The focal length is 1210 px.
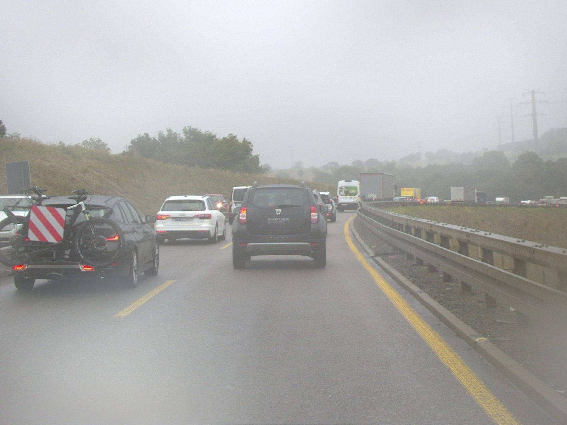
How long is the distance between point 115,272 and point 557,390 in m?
9.68

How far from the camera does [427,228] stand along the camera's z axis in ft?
71.7

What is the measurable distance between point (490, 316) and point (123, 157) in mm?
5967

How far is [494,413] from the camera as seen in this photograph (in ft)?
27.0

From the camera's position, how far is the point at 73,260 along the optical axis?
55.0ft

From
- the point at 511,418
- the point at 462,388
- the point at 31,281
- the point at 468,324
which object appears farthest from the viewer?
the point at 31,281

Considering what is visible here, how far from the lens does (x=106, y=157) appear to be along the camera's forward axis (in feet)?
55.1

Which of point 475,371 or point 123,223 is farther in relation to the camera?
point 123,223

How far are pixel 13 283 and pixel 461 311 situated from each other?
6335mm

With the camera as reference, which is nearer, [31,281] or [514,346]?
[514,346]

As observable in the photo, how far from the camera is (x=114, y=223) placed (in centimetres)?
1677

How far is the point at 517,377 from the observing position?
362 inches

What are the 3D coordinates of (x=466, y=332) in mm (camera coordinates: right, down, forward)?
(1827, 1193, 12135)

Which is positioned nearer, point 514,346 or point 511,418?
point 511,418

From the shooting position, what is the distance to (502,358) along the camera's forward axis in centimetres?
1019

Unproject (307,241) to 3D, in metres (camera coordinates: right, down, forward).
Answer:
(0.43, 0.52, 22.25)

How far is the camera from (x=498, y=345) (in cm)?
1086

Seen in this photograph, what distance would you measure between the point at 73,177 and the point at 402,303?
483 centimetres

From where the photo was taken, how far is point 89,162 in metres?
16.8

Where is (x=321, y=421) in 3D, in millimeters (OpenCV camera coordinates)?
(247, 1350, 7874)

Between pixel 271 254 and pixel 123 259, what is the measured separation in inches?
259

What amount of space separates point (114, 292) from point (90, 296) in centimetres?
33

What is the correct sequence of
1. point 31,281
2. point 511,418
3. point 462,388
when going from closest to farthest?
point 511,418 → point 462,388 → point 31,281
